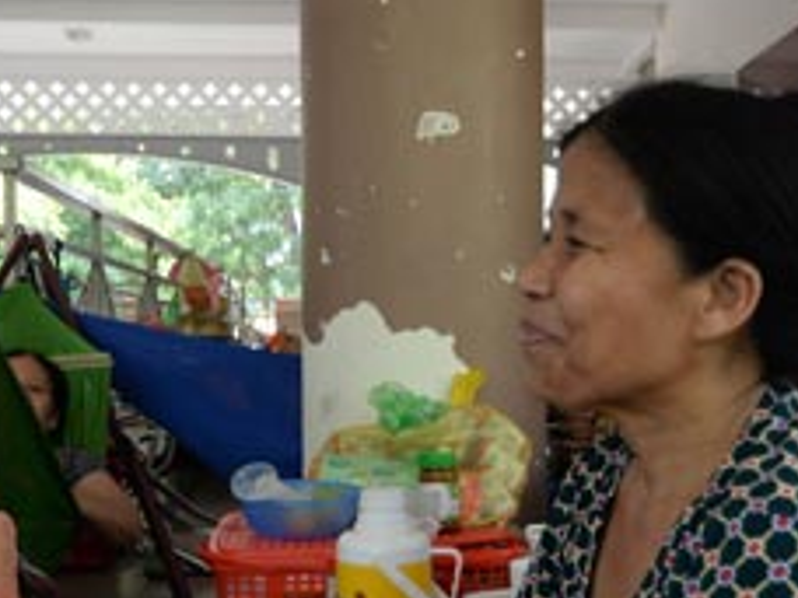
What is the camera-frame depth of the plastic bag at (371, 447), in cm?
197.9
